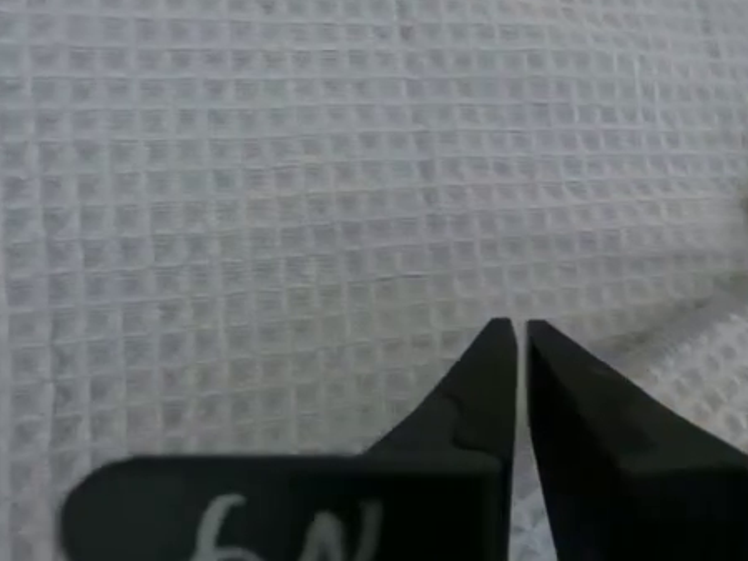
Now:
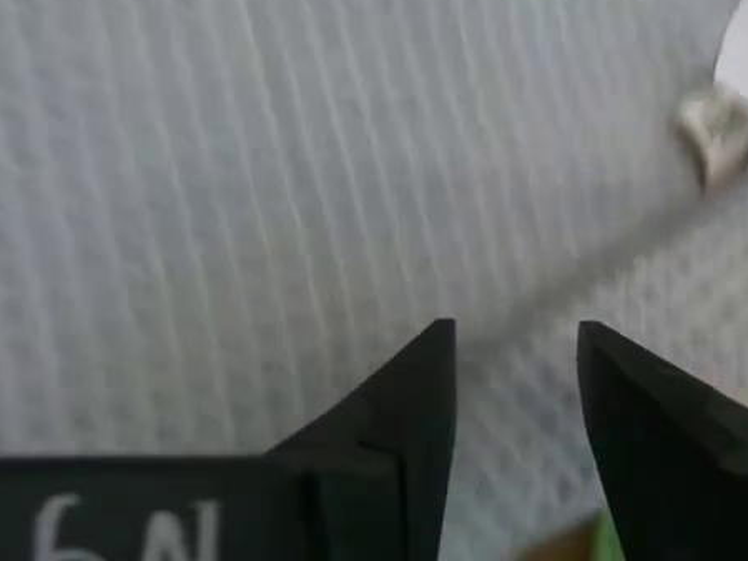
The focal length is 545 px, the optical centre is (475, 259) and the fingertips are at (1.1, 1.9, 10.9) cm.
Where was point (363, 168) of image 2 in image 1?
[485, 218]
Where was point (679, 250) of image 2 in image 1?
out of view
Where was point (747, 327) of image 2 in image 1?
out of view
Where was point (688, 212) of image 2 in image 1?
out of view
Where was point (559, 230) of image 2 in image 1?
[644, 288]
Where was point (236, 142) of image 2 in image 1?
[376, 185]
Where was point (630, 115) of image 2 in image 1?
[711, 194]
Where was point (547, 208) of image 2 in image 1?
[635, 268]
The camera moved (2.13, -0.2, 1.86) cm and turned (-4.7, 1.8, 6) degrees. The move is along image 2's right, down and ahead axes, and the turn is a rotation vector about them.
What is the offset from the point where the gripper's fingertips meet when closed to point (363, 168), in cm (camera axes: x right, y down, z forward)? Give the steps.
Same point in image 1: (485, 218)
Lens distortion: small
Without the rotation = (485, 218) rotated by (4.7, -1.8, -6) degrees = (461, 173)
Parallax in x = 461 - 363 = 98 px
Pixels from centre = 461 - 475 = -14 px
Depth = (focal length * move right - pixels from centre * move ahead) / parallax = (545 * 2.13 - (-14) * 1.86) / 98 = (1160.85 - (-26.04)) / 98 = 1186.89 / 98 = 12.1 cm
Right of the camera = (x - centre x) * depth / focal length = (363 - 475) * 12.1 / 545 = -2.5 cm
Down from the camera = (y - centre y) * depth / focal length = (168 - 259) * 12.1 / 545 = -2.0 cm
From the fingertips = (right, down, depth) - fingertips = (-2.5, -2.0, 12.1) - (1.1, 1.9, 10.9) = (-3.6, -3.9, 1.2) cm
Is that point where the fingertips would close? no
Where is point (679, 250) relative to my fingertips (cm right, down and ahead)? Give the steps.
Same point in image 1: out of view, so can't triangulate
Estimated depth: about 13.7 cm
Right of the camera = (x - centre x) * depth / focal length = (679 - 475) * 13.7 / 545 = 5.1 cm
Down from the camera = (y - centre y) * depth / focal length = (250 - 259) * 13.7 / 545 = -0.2 cm
From the fingertips = (right, down, depth) - fingertips = (5.1, -0.2, 13.7) - (1.1, 1.9, 10.9) = (4.0, -2.1, 2.8) cm
Is that point where the fingertips would close? no
